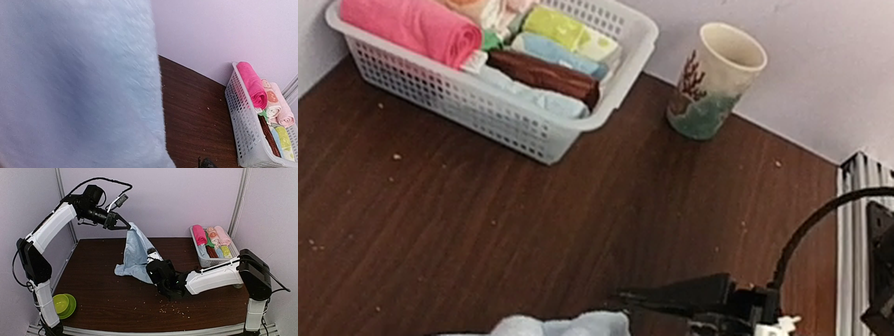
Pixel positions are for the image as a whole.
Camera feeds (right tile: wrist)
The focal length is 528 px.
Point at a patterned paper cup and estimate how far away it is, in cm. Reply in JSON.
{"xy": [712, 80], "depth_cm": 61.9}
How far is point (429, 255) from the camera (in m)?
0.473
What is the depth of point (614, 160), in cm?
62.8
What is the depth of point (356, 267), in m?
0.439
